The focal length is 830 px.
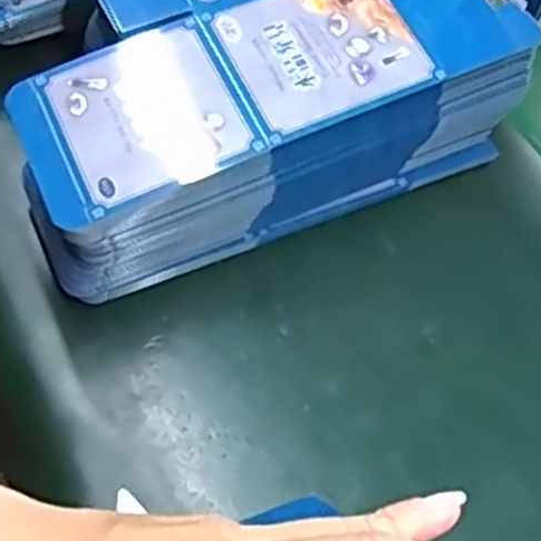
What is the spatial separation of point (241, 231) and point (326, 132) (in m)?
0.079

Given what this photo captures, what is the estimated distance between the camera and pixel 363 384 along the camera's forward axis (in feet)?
1.348

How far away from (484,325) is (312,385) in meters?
0.095

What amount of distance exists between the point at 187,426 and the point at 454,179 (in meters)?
0.198

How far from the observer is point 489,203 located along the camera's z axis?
1.498 ft

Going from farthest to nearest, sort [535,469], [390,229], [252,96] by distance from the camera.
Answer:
[390,229] > [535,469] > [252,96]

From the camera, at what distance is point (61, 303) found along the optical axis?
41.6 centimetres

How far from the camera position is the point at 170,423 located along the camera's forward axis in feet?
1.302

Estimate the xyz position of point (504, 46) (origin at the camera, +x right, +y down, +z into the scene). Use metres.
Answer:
(0.109, -0.104, 0.380)

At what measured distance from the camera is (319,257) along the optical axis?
1.441ft

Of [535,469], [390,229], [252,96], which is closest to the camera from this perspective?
[252,96]

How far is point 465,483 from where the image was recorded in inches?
15.61

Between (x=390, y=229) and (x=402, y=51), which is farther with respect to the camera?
(x=390, y=229)

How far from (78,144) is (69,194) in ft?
0.080

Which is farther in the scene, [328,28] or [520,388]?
[520,388]

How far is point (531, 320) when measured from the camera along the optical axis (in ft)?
1.418

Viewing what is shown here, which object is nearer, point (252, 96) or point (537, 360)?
point (252, 96)

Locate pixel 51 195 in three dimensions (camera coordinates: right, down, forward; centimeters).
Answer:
(-9.1, -3.1, 34.5)

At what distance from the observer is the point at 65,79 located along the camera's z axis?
0.364 m

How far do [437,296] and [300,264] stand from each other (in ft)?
0.236

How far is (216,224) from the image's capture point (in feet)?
1.313

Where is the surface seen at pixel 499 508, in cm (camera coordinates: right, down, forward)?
(10.3, 10.6, 39.3)

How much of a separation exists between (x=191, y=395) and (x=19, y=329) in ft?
0.291
